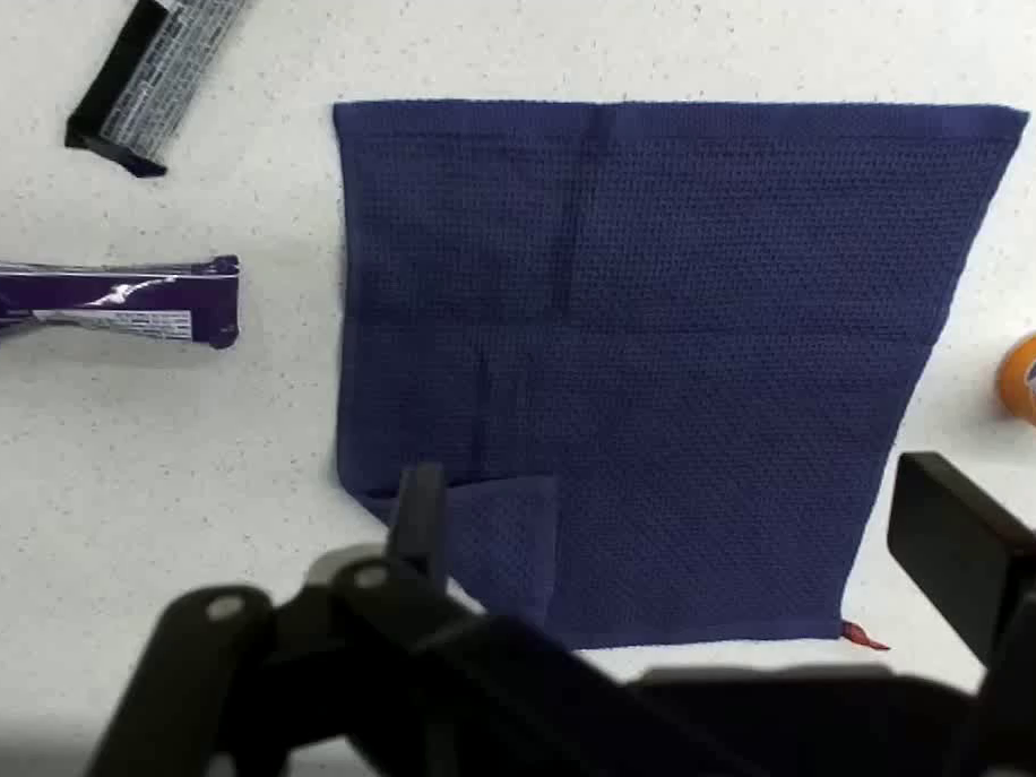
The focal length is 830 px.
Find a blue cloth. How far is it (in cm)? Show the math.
Location: (666, 339)
Opposite edges: (338, 375), (918, 380)
Size in the image = √((918 − 338)² + (380 − 375)²) = 580 px
Physical size ≈ 33.5 cm
Distance = focal length × physical size ÷ size in the image = 830 × 33.5 ÷ 580 = 47.9 cm
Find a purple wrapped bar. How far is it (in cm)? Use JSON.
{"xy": [84, 304], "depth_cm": 39.8}
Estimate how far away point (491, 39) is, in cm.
39.0
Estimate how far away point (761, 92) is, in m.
0.411
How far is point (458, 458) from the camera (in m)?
0.480
